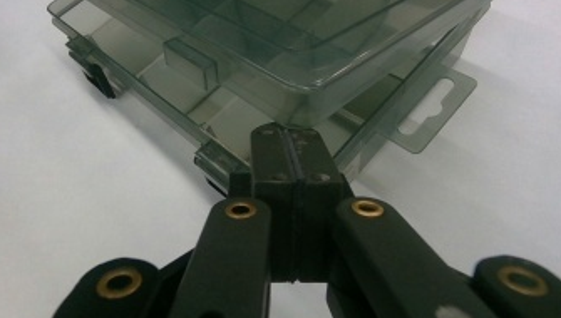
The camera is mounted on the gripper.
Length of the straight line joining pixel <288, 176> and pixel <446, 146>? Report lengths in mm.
Estimated: 117 millimeters.

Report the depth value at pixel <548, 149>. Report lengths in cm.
Roughly 16.5 centimeters from the viewpoint.

